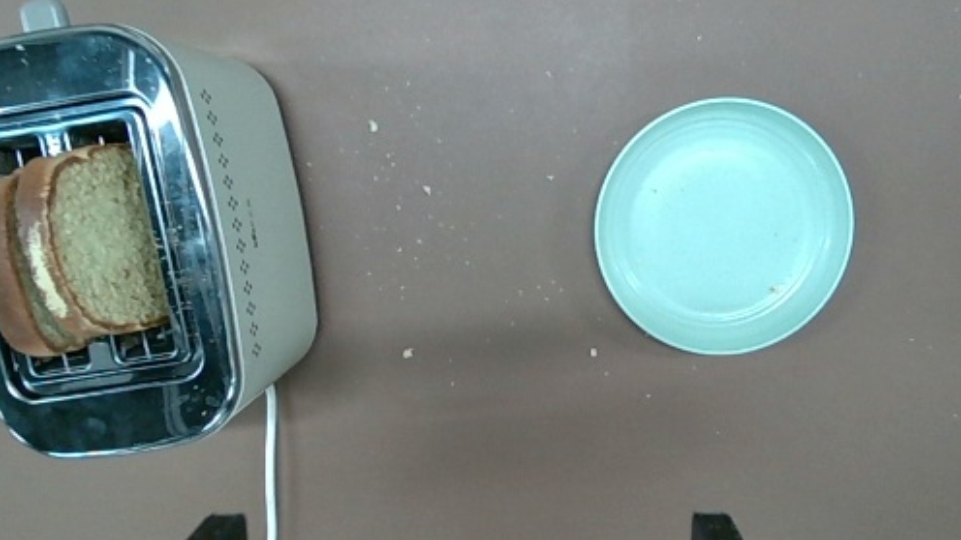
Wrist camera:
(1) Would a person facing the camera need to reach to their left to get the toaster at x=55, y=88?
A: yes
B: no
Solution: B: no
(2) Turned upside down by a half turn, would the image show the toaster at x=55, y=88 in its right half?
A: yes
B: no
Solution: A: yes
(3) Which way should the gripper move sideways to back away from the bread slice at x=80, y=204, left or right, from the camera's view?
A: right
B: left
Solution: A: right
